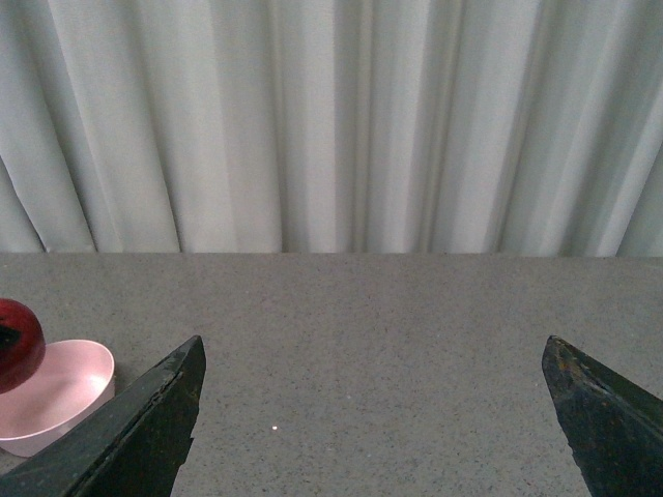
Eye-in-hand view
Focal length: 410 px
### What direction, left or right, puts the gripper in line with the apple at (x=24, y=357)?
left

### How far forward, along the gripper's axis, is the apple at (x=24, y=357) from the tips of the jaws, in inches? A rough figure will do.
roughly 7 inches

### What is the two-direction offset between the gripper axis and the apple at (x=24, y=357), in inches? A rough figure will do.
left by 11 inches, down by 7 inches

